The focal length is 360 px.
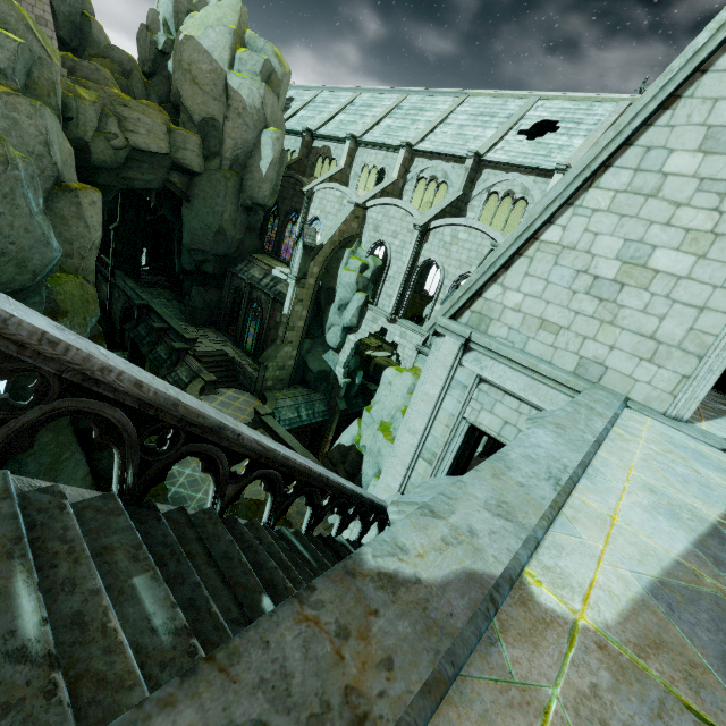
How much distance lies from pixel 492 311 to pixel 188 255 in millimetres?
30691

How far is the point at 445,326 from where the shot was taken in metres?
7.58

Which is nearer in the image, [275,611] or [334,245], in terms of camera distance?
[275,611]

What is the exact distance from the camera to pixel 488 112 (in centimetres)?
2702

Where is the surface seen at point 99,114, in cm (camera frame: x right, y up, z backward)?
(-1544, 1458, -2125)

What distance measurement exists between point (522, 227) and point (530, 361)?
2.46 m

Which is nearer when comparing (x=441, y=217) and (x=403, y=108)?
(x=441, y=217)

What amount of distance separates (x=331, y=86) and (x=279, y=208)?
648 inches

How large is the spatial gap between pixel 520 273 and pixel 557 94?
27.0 metres

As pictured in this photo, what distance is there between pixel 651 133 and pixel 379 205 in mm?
21958

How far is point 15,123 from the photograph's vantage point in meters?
12.4

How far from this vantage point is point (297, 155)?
35781 millimetres

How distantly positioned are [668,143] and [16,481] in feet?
28.5

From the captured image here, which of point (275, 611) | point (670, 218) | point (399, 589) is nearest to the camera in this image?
point (275, 611)

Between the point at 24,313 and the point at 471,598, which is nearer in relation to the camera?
the point at 471,598

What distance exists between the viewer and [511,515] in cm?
209

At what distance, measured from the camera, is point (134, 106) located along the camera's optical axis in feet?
75.3

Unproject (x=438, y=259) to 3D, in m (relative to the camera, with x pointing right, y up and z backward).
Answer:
(4.79, 6.59, -23.03)

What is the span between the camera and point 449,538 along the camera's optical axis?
5.83ft

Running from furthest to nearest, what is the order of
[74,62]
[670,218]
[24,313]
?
[74,62] → [670,218] → [24,313]

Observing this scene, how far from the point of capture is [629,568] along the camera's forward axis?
83.3 inches

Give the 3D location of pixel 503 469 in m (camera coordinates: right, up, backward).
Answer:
(0.99, -0.75, -2.56)

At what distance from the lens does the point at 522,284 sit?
22.8 ft
